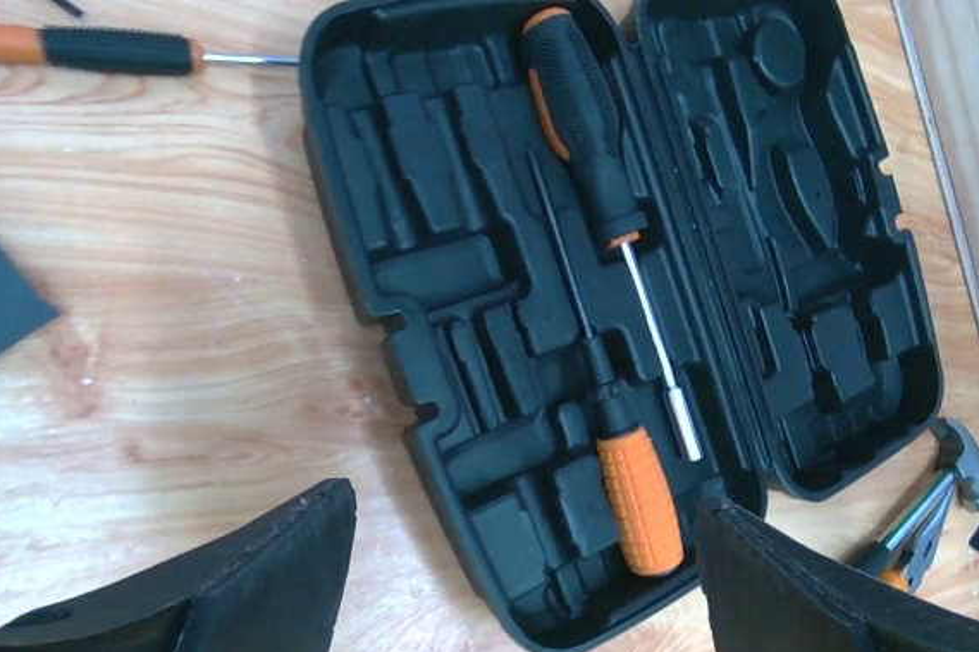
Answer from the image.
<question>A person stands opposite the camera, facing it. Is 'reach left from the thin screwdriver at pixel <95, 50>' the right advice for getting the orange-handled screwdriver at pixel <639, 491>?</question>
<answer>yes</answer>
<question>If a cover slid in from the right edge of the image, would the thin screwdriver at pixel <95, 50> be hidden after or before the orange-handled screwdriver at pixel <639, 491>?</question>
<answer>after</answer>
